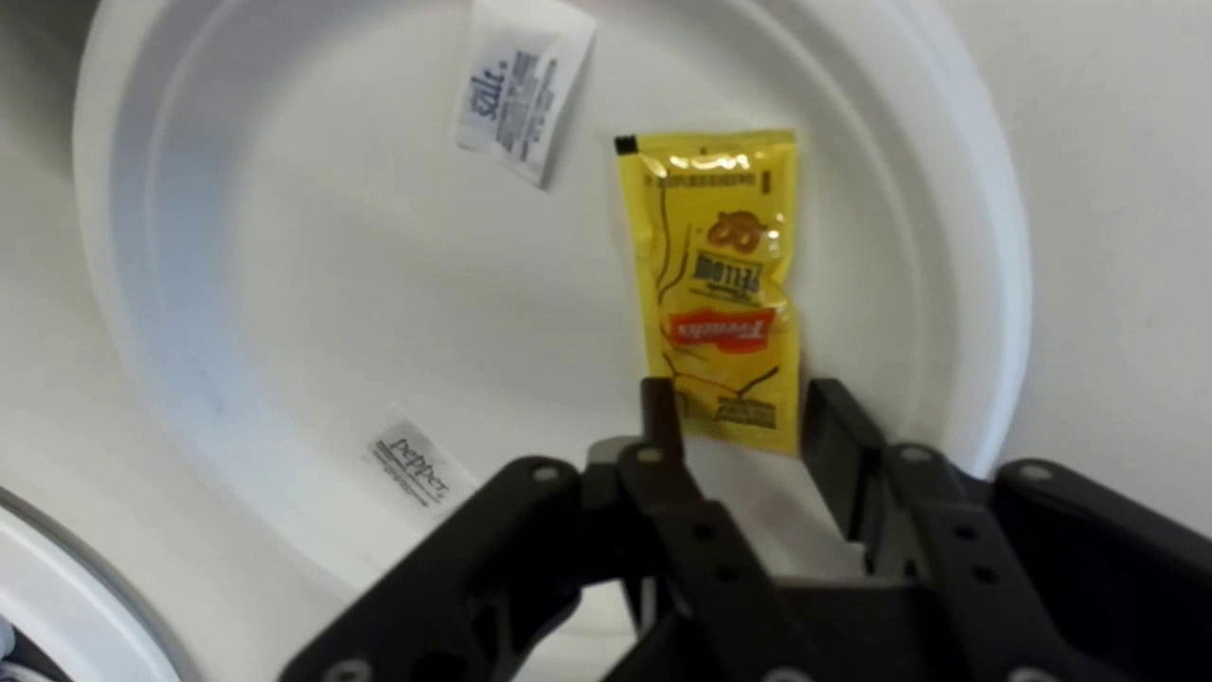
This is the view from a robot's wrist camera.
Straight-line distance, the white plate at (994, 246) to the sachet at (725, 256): 5.1 cm.
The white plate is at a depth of 12.7 cm.
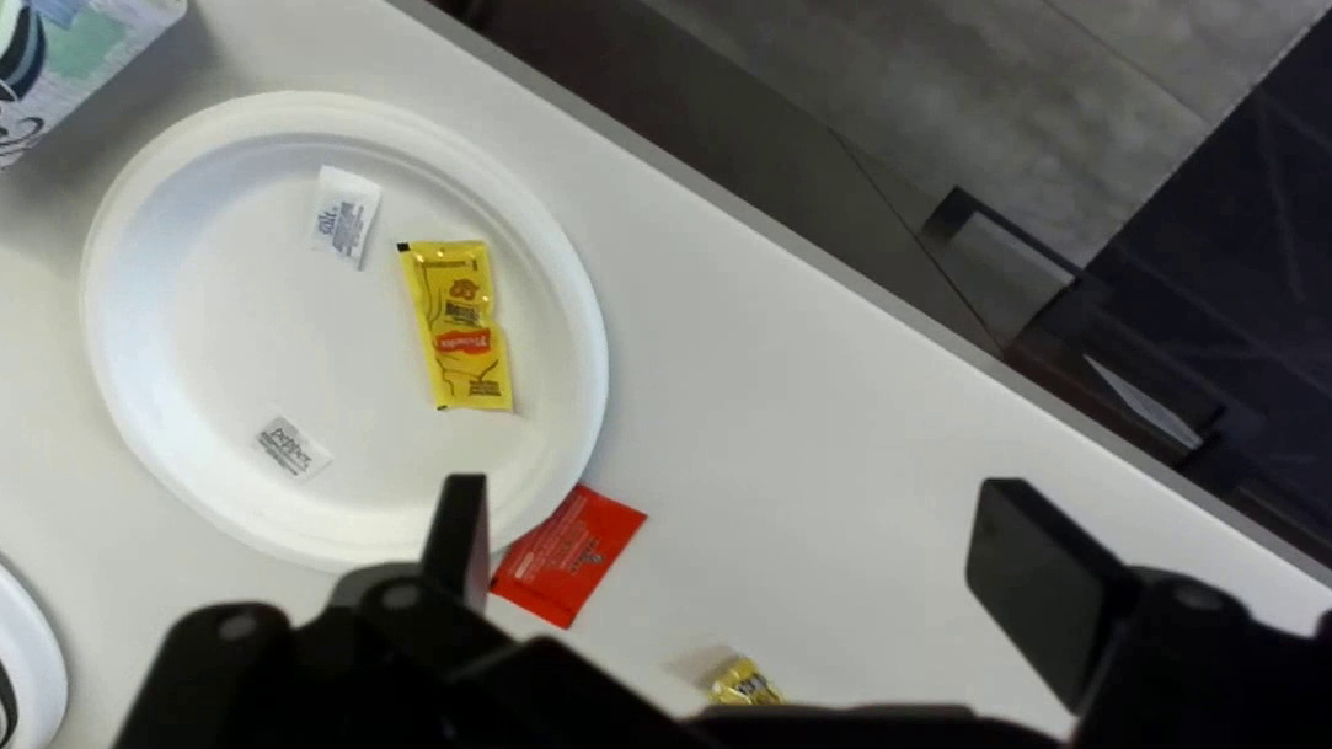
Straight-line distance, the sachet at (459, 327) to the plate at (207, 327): 11.4 cm.
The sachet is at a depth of 38.5 cm.
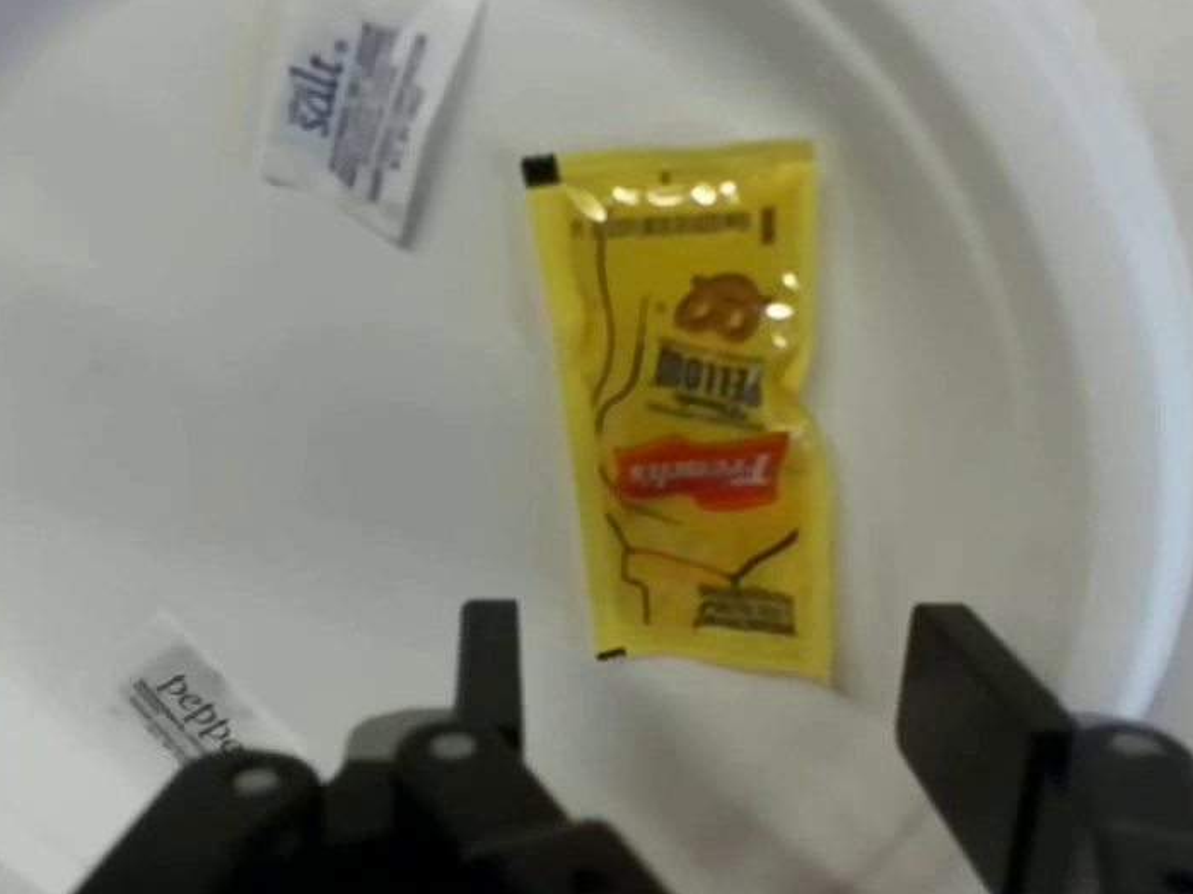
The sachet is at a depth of 17.3 cm.
